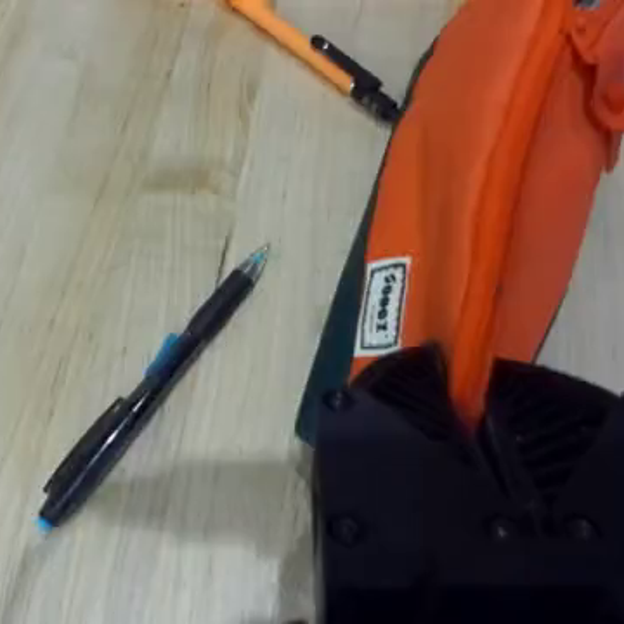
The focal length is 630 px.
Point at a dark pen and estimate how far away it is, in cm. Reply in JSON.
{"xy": [156, 385], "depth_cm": 26.1}
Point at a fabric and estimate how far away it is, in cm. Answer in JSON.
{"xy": [500, 208], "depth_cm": 19.1}
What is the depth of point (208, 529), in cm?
24.8
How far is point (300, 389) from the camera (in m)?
0.266
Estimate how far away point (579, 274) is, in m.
0.281
